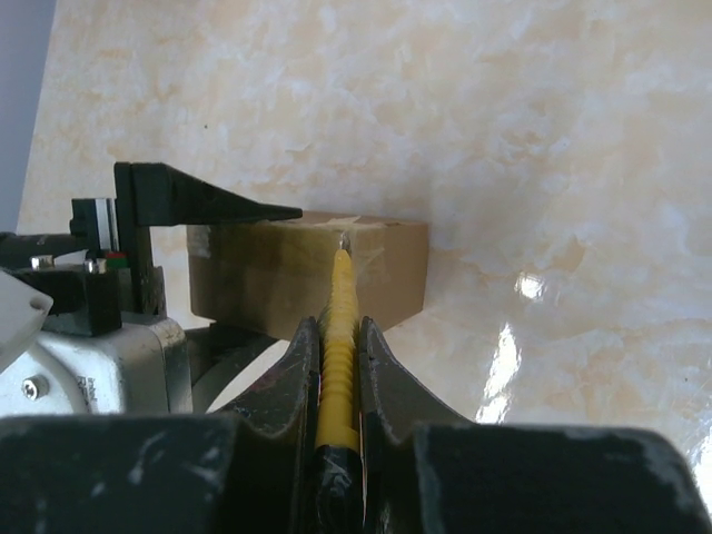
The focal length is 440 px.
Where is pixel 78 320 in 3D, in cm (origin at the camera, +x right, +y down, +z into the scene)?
(-6.5, 1.2, 10.1)

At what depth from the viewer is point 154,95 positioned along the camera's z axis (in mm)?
453

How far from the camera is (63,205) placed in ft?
1.761

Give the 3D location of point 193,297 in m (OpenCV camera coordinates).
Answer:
(-0.097, 0.016, 0.260)

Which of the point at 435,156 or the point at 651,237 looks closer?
the point at 651,237

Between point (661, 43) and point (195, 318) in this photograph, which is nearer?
point (661, 43)

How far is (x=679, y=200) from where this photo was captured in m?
0.227

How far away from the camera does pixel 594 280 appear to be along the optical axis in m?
0.245

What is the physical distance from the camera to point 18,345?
0.092m

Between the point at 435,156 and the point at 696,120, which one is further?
the point at 435,156

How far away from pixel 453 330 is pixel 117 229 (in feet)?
0.673

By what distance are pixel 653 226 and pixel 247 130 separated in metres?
0.314

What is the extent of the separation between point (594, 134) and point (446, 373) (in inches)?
6.67

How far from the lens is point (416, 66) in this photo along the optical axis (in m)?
0.305

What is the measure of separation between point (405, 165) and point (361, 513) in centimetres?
25.7

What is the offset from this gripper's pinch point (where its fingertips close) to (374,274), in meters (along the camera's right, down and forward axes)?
(0.013, -0.018, 0.077)

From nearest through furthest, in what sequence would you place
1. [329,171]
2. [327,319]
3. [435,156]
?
[327,319] < [435,156] < [329,171]

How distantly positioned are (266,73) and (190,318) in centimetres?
23.3

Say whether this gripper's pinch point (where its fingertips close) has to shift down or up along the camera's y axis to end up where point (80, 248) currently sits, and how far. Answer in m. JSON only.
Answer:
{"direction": "up", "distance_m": 0.028}

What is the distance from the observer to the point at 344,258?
0.586 ft

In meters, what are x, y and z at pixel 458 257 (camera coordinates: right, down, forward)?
(0.067, -0.009, 0.285)

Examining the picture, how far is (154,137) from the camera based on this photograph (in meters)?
0.451

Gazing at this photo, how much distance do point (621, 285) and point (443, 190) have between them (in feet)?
0.393

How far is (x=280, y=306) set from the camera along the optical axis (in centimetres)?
22.5

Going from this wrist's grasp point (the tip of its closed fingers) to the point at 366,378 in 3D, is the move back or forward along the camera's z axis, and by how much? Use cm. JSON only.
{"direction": "back", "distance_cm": 5.4}

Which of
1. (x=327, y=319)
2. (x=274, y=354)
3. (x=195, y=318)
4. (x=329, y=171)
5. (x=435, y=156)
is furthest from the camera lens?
(x=195, y=318)

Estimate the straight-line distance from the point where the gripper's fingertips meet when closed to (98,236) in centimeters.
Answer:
9.5
